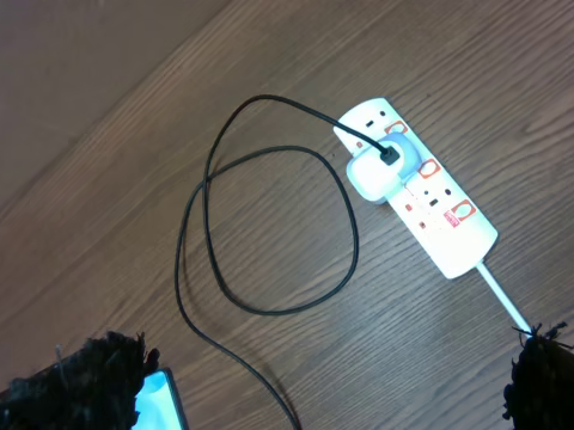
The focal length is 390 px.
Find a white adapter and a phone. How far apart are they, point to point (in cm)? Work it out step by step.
White adapter: at (453, 232), depth ≈ 37.3 cm
Phone: at (159, 405), depth ≈ 46.9 cm
Difference across the image ≈ 39.2 cm
Depth difference = 46.9 − 37.3 = 9.6 cm
Distance = √(difference across the image² + depth difference²) = √(39.2² + 9.6²) = 40.4 cm
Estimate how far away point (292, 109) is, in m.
0.475
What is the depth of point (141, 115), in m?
0.547
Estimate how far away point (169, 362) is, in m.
0.481
